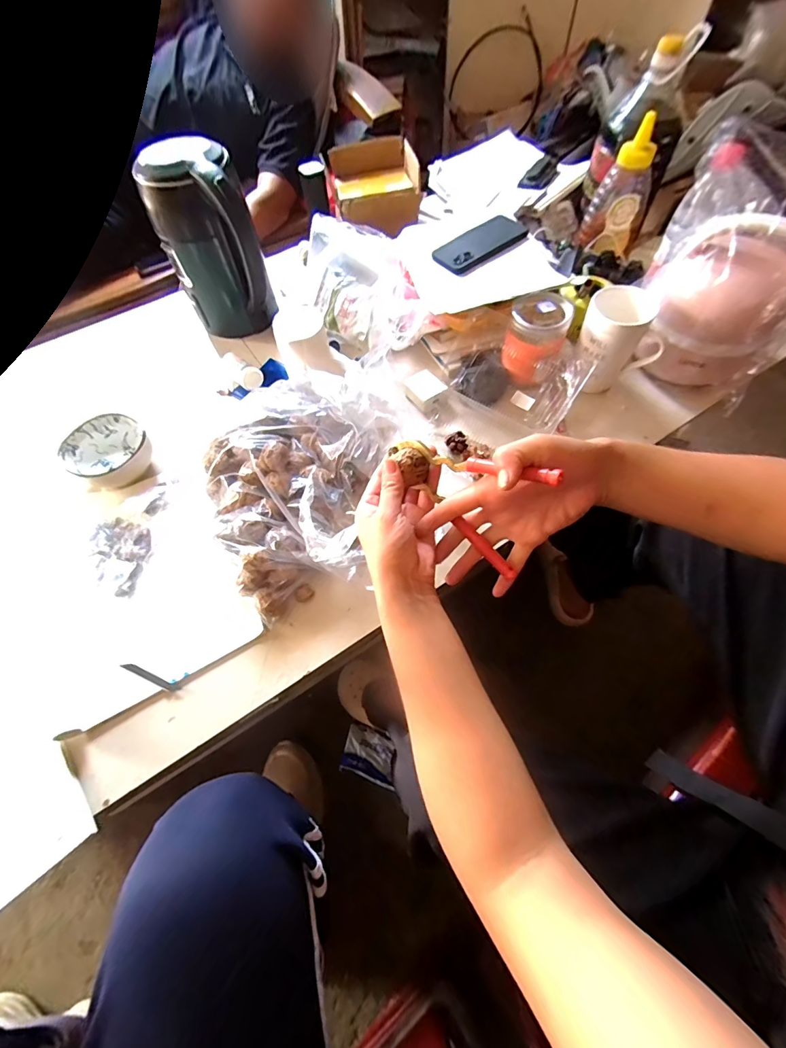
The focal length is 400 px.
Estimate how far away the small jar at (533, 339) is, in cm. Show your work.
Endpoints: (550, 292), (521, 386)
True size ≈ 14.6 cm
Apparent size = √((550 − 521)² + (386 − 292)²) = 98 px
Depth = focal length × true size ÷ apparent size = 400 × 14.6 ÷ 98 = 59.6 cm
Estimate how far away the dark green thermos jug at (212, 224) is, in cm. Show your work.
Endpoints: (167, 137), (249, 337)
True size ≈ 33.2 cm
Apparent size = √((249 − 167)² + (337 − 137)²) = 216 px
Depth = focal length × true size ÷ apparent size = 400 × 33.2 ÷ 216 = 61.5 cm
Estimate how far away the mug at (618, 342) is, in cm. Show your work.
Endpoints: (605, 286), (604, 392)
True size ≈ 15.3 cm
Apparent size = √((605 − 604)² + (392 − 286)²) = 106 px
Depth = focal length × true size ÷ apparent size = 400 × 15.3 ÷ 106 = 57.7 cm
